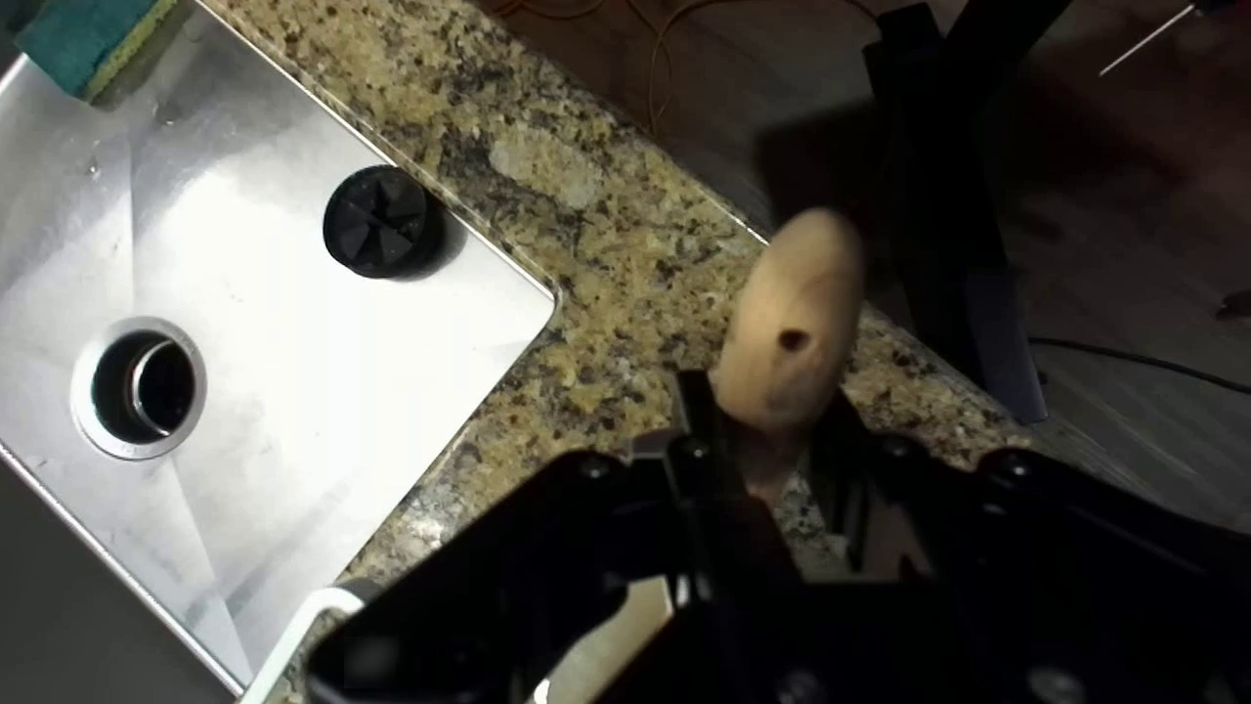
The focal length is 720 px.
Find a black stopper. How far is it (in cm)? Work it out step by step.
Pixel: (380, 224)
Opposite edges: (323, 222), (444, 222)
Size in pixels = 444 - 323 = 121 px
Real size ~ 8.7 cm
Depth = focal length * real size / size in pixels = 720 * 8.7 / 121 = 51.8 cm
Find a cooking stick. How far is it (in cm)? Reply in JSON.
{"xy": [797, 312], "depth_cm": 13.1}
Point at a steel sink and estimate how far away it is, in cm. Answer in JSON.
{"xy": [292, 324], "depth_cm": 55.4}
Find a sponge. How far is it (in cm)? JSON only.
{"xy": [93, 45], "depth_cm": 55.5}
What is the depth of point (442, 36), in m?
0.377
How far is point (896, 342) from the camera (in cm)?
34.1
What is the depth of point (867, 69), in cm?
118.2
